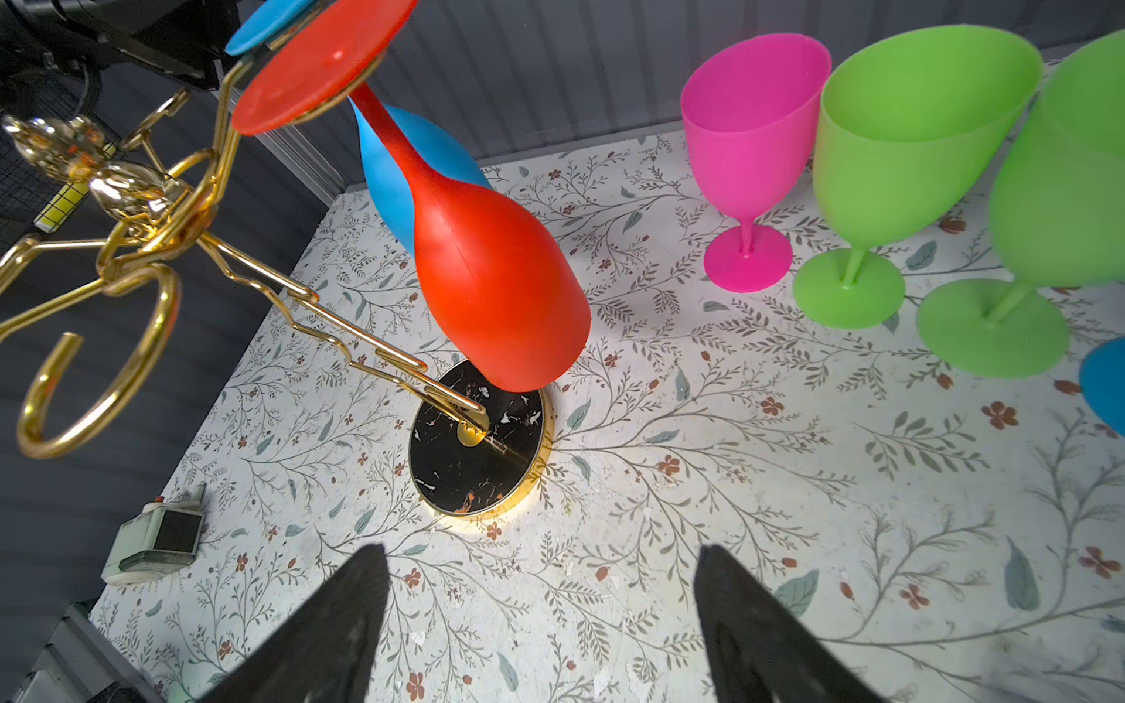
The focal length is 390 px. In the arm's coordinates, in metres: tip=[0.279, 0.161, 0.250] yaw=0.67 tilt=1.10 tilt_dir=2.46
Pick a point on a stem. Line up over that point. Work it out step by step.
Stem: at (1009, 301)
Going straight down, the gripper lands at: (667, 603)
Gap right in the image ≈ 0.249 m
Gap up in the image ≈ 0.151 m
Image right, in the arm's axes = (cos(yaw), sin(yaw)) = (cos(0.67), sin(0.67)) = (0.784, 0.621)
Image up, in the arm's axes = (-sin(yaw), cos(yaw)) = (-0.621, 0.784)
Move = gap right × image right + gap up × image up = 0.249 × (0.784, 0.621) + 0.151 × (-0.621, 0.784) = (0.101, 0.273) m
Goal = tip + move = (0.279, 0.161) + (0.101, 0.273) = (0.380, 0.434) m
Length of the move = √(0.101² + 0.273²) = 0.291 m
Lined up to begin with (within 0.02 m)? 0.291 ≥ 0.02, so no
